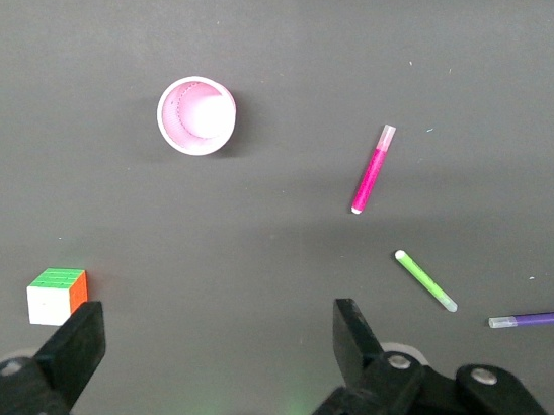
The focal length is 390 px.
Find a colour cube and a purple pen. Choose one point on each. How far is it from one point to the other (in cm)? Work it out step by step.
Colour cube: at (57, 296), depth ≈ 55.7 cm
Purple pen: at (528, 320), depth ≈ 60.3 cm
Offset in the image plane ≈ 70.9 cm
Depth offset = 60.3 − 55.7 = 4.6 cm
Total distance = √(offset in the image plane² + depth offset²) = √(70.9² + 4.6²) = 71.0 cm
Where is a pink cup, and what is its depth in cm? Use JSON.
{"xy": [196, 116], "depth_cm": 54.1}
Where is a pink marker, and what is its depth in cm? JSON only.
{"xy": [374, 169], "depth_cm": 55.3}
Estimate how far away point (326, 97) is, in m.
0.539
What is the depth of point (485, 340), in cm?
61.8
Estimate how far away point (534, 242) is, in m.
0.578
